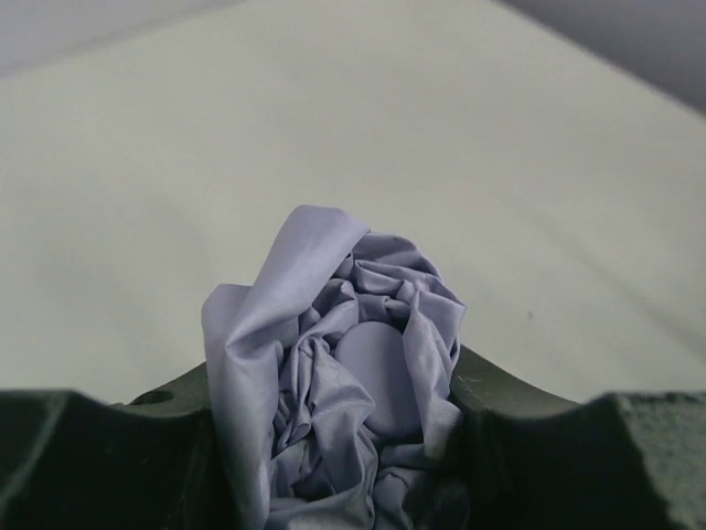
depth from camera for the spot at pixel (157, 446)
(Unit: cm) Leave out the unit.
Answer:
5
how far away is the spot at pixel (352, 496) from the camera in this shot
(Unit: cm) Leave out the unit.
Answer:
7
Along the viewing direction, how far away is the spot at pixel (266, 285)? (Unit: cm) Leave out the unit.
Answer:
8
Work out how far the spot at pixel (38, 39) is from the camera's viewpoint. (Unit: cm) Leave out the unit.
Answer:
45
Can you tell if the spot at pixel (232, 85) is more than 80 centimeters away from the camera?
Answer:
no
